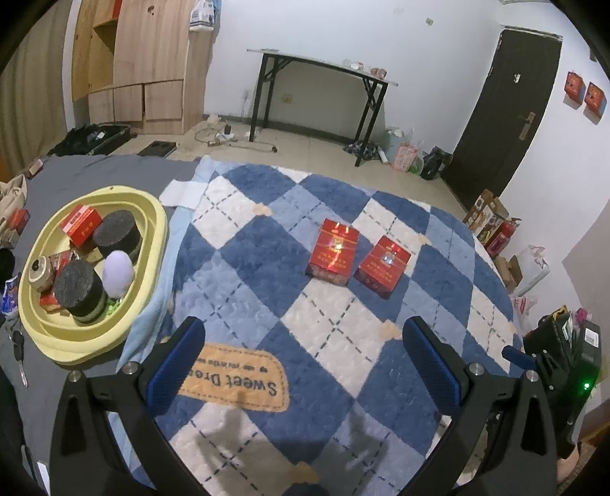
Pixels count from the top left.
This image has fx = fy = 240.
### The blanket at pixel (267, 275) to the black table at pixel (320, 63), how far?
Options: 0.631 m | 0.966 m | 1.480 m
1.480 m

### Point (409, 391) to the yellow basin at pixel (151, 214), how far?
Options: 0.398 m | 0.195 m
0.398 m

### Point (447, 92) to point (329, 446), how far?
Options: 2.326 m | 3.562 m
2.326 m

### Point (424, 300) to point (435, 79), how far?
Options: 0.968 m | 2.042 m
2.042 m

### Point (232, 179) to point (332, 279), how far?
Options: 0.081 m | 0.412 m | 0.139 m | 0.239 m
0.239 m

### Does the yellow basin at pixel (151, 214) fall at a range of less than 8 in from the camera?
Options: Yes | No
No

